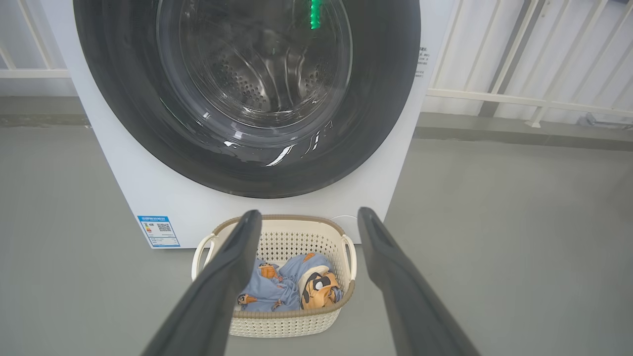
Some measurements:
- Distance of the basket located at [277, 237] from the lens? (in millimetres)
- 566 mm.
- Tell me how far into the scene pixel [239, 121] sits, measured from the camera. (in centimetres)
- 45.8 cm.
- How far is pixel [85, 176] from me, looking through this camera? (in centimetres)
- 79.6 cm.
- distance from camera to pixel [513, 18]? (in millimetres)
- 1094 mm.
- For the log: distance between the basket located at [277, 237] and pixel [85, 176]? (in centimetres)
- 73.7 cm.
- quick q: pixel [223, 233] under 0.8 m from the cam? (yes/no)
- Yes.
